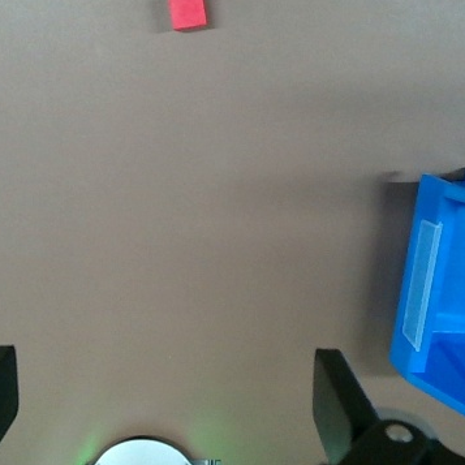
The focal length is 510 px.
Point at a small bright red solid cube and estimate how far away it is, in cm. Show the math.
Location: (186, 5)
Opposite edges: (169, 13), (205, 7)
Span in the image = √((205 - 169)² + (13 - 7)²) = 36 px
Physical span ≈ 3.7 cm
Depth = focal length · physical span / span in the image = 510 · 3.7 / 36 = 52.4 cm
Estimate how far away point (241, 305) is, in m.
0.625
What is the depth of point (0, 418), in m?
0.139
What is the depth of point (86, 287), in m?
0.622
